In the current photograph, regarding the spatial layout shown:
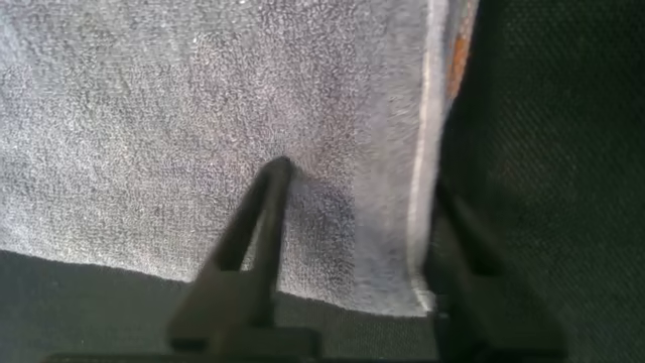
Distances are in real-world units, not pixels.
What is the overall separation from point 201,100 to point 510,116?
0.116 m

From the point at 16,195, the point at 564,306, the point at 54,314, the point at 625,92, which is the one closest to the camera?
the point at 625,92

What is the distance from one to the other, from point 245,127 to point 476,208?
9.6cm

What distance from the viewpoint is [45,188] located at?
0.170 m

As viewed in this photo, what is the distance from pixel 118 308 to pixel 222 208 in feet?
0.386

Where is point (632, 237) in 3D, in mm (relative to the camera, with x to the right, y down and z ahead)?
(113, 19, 117)

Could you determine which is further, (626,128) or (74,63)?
(74,63)

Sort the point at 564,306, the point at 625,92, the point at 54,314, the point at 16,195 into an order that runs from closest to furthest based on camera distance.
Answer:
the point at 625,92 < the point at 564,306 < the point at 16,195 < the point at 54,314

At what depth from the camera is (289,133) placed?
13.2 centimetres

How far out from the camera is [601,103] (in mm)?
101

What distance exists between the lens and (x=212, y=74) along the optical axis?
0.419 feet

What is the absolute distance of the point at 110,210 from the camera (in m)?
0.168

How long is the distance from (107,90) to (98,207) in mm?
65

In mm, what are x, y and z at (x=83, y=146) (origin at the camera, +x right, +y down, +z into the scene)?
(-113, -18, 155)

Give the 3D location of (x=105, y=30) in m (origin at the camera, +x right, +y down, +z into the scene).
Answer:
(-0.085, -0.061, 0.128)

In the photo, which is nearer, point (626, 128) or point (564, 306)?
point (626, 128)

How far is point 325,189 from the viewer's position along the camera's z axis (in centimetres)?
13.8

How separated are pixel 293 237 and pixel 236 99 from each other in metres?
0.065

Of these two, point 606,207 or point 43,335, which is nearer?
point 606,207

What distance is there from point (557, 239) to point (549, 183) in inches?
0.95

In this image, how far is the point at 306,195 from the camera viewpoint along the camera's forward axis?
0.141 metres

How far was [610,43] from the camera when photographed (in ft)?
0.312

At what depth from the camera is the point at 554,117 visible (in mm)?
106
